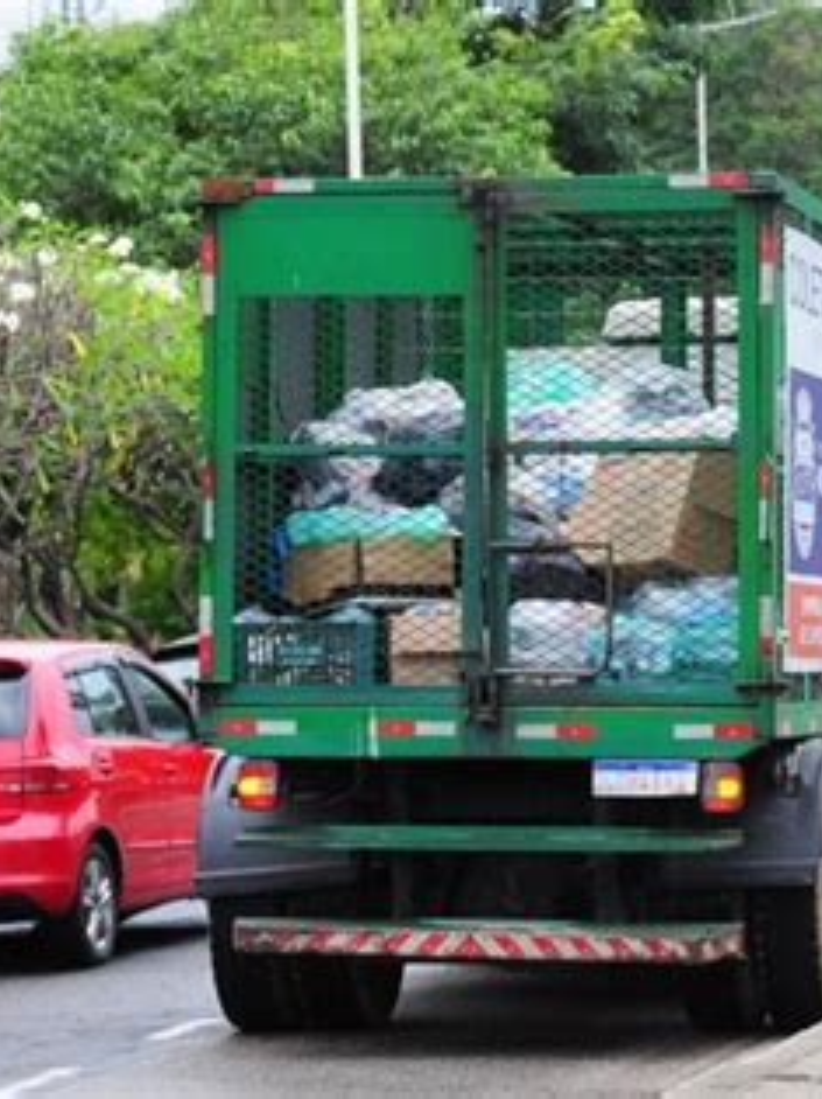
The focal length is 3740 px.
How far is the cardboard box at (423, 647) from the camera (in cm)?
1329.3
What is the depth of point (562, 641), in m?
13.234
